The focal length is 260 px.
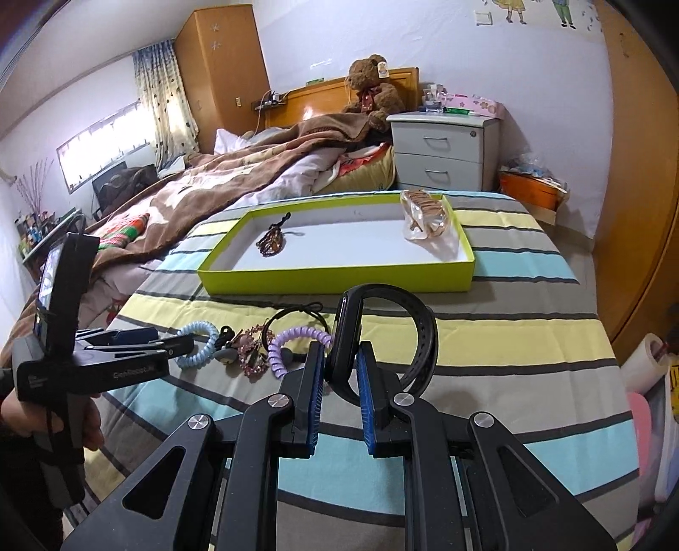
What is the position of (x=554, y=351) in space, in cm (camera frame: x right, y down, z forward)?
(16.8, 5.2, 14.6)

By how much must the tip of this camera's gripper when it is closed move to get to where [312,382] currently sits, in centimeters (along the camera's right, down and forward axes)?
(-1.0, -0.3, -4.4)

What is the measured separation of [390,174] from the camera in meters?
1.034

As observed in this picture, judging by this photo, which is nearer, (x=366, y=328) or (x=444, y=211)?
(x=366, y=328)

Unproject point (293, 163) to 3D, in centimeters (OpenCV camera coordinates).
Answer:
(-15.0, -41.4, 81.7)

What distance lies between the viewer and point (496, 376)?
0.149 m

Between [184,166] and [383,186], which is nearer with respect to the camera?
[383,186]

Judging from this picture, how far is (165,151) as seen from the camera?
1.958 meters

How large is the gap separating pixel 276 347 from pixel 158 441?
0.131 m

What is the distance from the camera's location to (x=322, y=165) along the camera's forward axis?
87.2 centimetres

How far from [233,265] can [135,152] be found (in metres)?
2.713

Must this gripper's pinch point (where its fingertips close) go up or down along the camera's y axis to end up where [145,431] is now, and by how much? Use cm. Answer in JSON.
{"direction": "down", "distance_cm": 8.5}

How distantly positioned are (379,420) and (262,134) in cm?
210.0

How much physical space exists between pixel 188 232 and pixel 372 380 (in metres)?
0.671

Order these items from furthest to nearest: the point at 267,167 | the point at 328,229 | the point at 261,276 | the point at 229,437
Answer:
the point at 267,167
the point at 328,229
the point at 261,276
the point at 229,437

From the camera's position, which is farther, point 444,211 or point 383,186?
point 383,186

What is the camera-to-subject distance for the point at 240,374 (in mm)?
188

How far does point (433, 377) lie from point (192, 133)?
292.8 cm

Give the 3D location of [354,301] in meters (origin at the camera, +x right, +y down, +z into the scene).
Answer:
(0.008, 0.008, 0.122)

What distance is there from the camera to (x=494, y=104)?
0.784 m

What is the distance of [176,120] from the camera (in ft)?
6.167

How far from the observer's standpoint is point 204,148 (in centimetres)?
212.6

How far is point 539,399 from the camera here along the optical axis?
12.4cm

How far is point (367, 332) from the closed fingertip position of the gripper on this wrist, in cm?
7.5

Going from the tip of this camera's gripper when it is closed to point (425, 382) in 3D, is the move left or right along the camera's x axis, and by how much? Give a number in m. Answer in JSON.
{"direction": "right", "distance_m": 0.042}

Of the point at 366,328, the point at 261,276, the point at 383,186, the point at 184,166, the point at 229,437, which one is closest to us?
the point at 229,437

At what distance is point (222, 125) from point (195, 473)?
7.658ft
